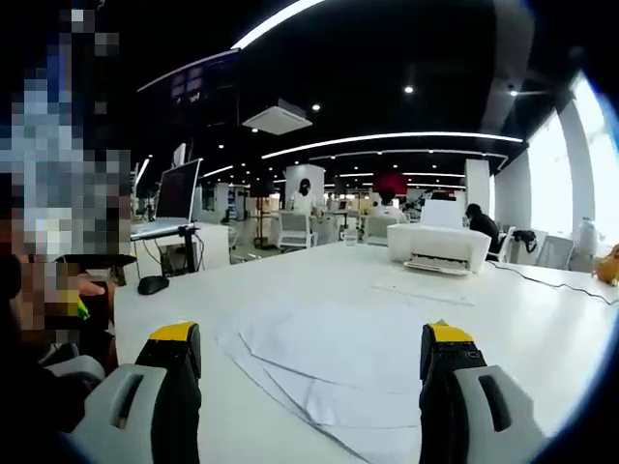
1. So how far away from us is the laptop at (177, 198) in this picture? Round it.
0.66 m
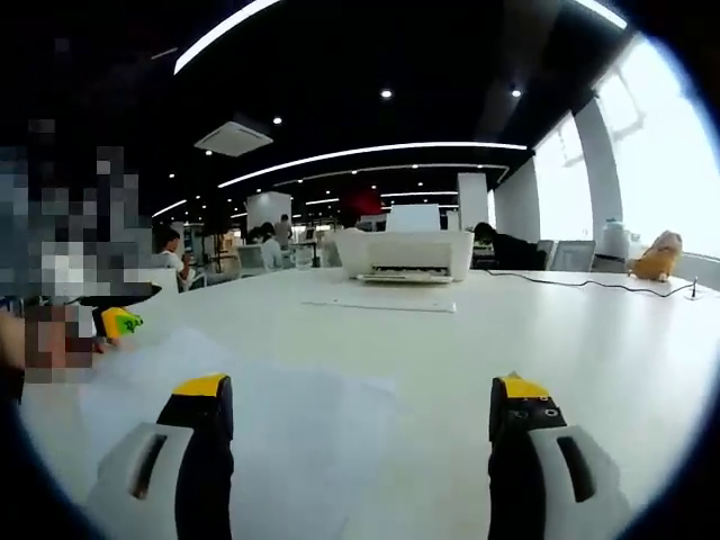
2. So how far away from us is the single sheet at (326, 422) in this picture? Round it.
0.14 m
